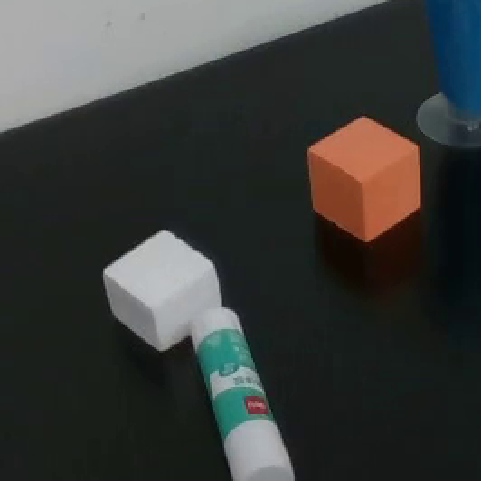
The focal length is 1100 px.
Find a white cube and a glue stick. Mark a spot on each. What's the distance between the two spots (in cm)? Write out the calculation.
White cube: pixel (163, 284), depth ~ 45.1 cm
Glue stick: pixel (255, 452), depth ~ 38.7 cm
Offset in the image plane ~ 6.8 cm
Depth offset = 45.1 - 38.7 = 6.4 cm
Total distance = sqrt(offset in the image plane**2 + depth offset**2) = sqrt(6.8**2 + 6.4**2) = 9.3 cm
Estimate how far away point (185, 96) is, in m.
0.629
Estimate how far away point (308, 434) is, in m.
0.414
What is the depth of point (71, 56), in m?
0.617
